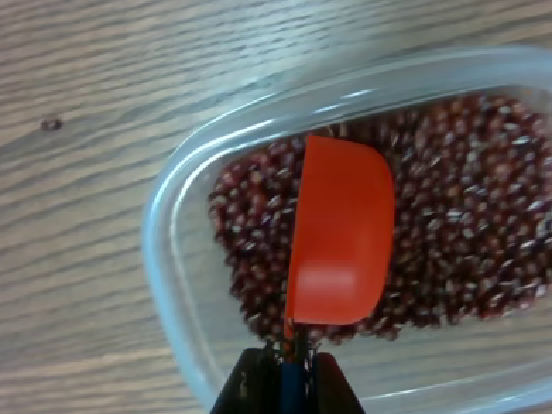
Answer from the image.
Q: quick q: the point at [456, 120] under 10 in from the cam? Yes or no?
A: Yes.
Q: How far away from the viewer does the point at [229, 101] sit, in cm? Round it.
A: Estimated at 20 cm.
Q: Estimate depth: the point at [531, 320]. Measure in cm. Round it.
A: Its depth is about 22 cm.
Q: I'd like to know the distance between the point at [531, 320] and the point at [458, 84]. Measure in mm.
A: That's roughly 148 mm.
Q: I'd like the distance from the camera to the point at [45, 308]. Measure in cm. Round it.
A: Roughly 24 cm.
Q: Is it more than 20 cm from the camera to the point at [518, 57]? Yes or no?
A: No.
